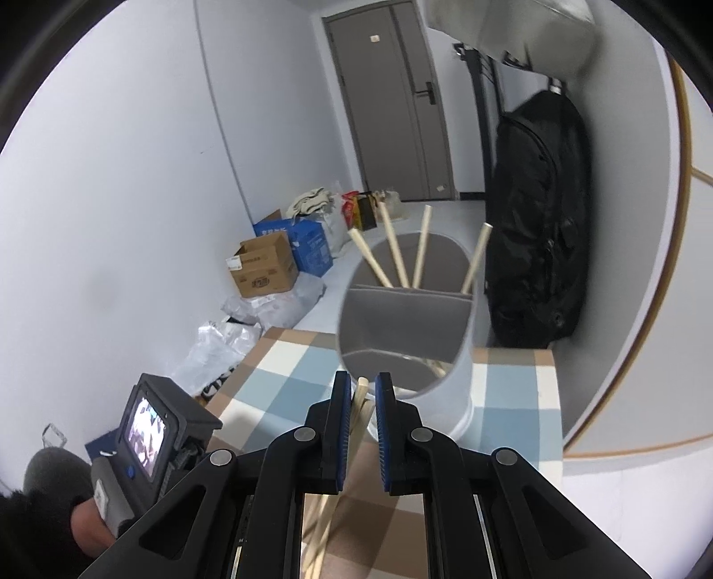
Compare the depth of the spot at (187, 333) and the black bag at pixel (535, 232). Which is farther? The spot at (187, 333)
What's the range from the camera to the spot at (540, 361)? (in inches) 11.1 in
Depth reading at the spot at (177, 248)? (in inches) 35.6 in
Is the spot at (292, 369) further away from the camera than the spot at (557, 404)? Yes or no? Yes
